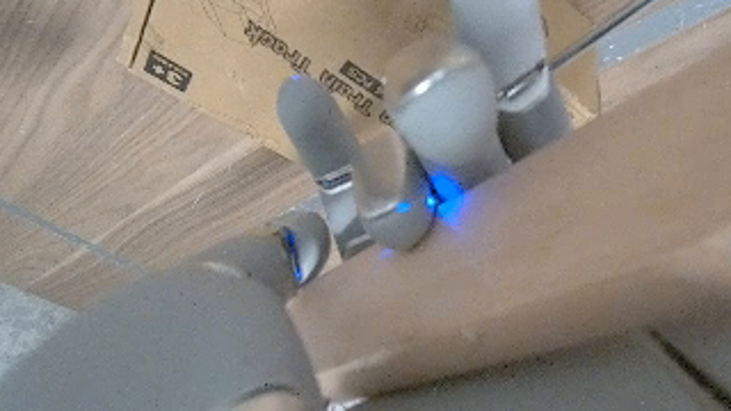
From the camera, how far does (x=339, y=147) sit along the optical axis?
0.479 feet

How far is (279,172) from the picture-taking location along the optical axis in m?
0.439

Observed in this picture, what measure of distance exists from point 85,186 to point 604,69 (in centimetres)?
46.0

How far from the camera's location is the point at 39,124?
0.445 meters

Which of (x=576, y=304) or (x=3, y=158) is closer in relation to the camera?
(x=576, y=304)

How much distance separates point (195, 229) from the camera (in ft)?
1.763

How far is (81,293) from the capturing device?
0.724 meters

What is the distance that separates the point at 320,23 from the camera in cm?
23.2

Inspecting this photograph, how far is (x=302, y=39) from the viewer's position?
24.1cm

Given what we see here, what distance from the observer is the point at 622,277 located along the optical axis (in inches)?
2.47

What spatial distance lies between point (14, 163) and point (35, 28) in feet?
0.594

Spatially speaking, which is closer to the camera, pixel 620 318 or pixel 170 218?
pixel 620 318

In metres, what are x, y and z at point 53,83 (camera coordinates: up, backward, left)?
(0.081, -0.402, 0.225)

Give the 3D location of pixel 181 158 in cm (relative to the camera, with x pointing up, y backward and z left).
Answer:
(3.5, -44.8, 15.1)

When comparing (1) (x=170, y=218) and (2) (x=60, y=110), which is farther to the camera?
(1) (x=170, y=218)

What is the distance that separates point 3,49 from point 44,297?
47.9cm

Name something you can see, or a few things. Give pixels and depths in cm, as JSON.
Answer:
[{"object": "cardboard box", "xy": [302, 12], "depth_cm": 23.0}]

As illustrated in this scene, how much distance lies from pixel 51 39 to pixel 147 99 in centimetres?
6.4
